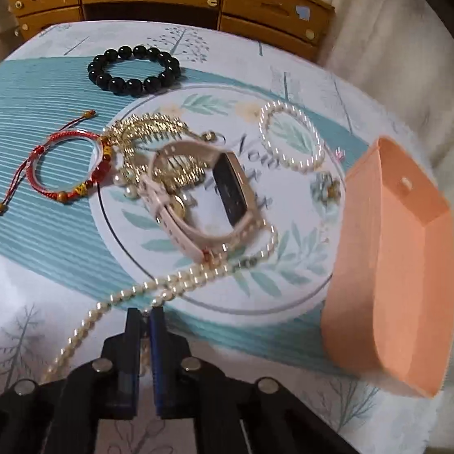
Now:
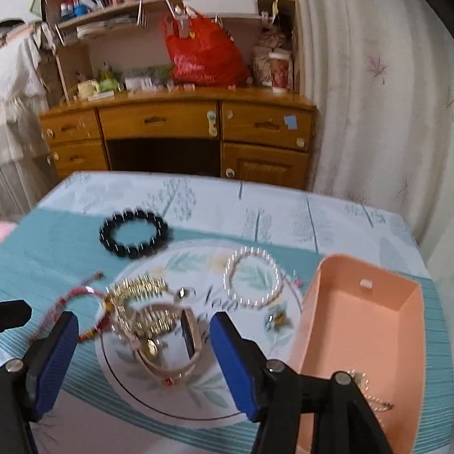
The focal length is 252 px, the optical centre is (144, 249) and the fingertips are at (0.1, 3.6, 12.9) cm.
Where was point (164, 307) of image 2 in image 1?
[192, 148]
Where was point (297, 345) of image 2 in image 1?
[347, 228]
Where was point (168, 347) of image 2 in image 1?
[199, 205]
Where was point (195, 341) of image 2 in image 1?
[245, 196]
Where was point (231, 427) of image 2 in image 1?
[285, 324]
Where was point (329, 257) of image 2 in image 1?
[382, 136]
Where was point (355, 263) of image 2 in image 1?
[402, 155]
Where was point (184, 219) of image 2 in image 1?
[198, 61]
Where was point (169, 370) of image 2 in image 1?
[211, 236]
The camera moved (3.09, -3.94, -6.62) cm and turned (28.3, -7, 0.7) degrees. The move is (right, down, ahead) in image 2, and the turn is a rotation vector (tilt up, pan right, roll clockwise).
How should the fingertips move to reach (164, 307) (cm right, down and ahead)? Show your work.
Same point in image 1: (192, 148)
Lens distortion: small
With the camera's turn undone = (192, 148) rotated by (-28.3, 7, -0.7) degrees = (220, 276)
Shift in x = 220 - 164 = 56 px
Pixels from centre = 220 - 144 = 76 px
Depth = (focal length * move right - pixels from centre * move ahead) / shift = (252 * 3.09 - 76 * (-6.62)) / 56 = (778.68 - (-503.12)) / 56 = 1281.8 / 56 = 22.9 cm
Right of the camera = (x - centre x) * depth / focal length = (164 - 144) * 22.9 / 252 = 1.8 cm
Down from the camera = (y - centre y) * depth / focal length = (307 - 249) * 22.9 / 252 = 5.3 cm
From the fingertips = (right, down, depth) - fingertips = (1.8, 5.3, 22.9) - (0.1, 3.6, 12.9) = (1.7, 1.7, 10.0) cm
If I closed now, would that point be between the fingertips? no
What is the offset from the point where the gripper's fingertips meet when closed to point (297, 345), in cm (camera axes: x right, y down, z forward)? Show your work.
Same point in image 1: (347, 228)
Lens distortion: too large to triangulate
Depth ≈ 16.4 cm
Right of the camera ≈ 12.4 cm
Down from the camera ≈ 7.7 cm
From the fingertips = (right, down, depth) - fingertips = (12.4, 7.7, 16.4) - (0.1, 3.6, 12.9) = (12.3, 4.1, 3.5) cm
If I closed now, would that point be between the fingertips? no
